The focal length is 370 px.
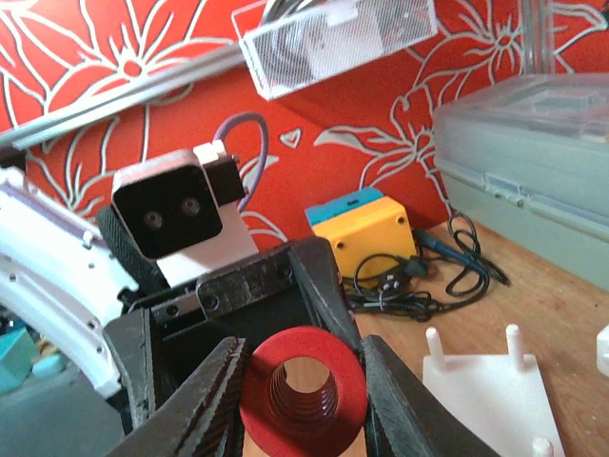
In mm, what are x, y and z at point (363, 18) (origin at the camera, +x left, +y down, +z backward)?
(-82, -271, -479)

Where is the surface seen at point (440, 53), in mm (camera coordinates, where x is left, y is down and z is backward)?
(-250, -311, -661)

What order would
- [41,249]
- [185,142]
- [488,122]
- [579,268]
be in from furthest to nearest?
[185,142] → [488,122] → [579,268] → [41,249]

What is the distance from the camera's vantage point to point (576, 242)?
457mm

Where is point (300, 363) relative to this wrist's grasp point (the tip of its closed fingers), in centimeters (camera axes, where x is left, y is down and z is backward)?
(0.3, 16.3, -43.3)

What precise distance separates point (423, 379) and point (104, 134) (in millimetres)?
597

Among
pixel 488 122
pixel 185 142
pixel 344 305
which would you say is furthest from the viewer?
pixel 185 142

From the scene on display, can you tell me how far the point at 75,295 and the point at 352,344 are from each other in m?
0.295

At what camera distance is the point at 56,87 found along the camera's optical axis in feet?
1.852

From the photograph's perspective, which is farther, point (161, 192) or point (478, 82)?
point (478, 82)

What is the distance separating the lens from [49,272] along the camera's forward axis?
31.9 centimetres

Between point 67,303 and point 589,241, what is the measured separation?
1.928 ft

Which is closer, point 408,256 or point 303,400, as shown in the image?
point 303,400

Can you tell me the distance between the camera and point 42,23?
1.745ft

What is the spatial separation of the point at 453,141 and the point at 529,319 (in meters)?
0.327

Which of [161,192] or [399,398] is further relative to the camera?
[161,192]

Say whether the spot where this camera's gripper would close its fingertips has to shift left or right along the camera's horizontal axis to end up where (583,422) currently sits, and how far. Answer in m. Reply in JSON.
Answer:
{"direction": "right", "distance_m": 0.266}

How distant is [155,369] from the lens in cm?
14.0

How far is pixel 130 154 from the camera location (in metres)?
0.623

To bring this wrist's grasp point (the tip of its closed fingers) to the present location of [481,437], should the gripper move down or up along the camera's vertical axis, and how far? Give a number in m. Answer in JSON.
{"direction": "down", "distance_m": 0.170}

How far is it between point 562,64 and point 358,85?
36.9 centimetres

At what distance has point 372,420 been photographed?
0.268 feet

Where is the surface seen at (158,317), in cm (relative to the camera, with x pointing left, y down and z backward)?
(7.2, 4.6, -18.5)

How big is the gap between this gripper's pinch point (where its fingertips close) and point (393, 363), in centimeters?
2.8

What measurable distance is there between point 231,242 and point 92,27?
1.759 feet

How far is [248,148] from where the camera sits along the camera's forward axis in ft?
2.189

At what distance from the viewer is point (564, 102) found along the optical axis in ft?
1.595
